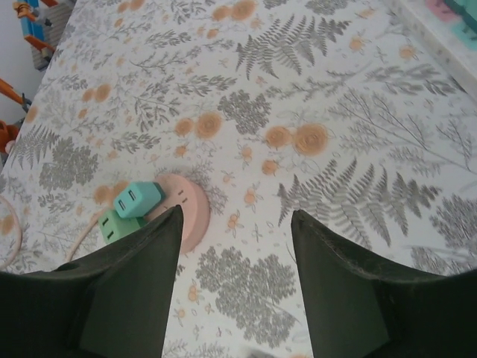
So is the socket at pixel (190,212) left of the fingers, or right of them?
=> Left
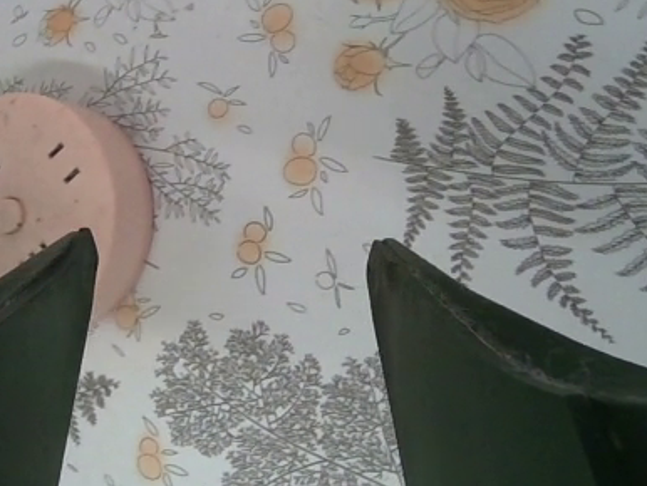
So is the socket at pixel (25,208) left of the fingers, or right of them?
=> Left
